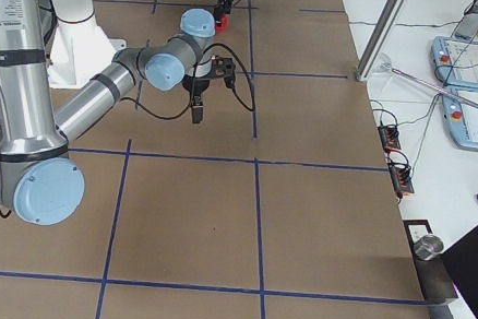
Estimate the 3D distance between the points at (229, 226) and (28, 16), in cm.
73.4
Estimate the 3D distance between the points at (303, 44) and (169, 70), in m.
0.919
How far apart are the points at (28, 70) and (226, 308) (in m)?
0.701
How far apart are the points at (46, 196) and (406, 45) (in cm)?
168.8
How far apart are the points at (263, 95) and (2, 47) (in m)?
0.976
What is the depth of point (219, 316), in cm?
97.5
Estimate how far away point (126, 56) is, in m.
0.937
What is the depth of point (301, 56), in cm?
151.7
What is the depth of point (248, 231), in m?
1.101
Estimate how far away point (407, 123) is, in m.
1.460
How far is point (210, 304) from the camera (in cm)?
99.1
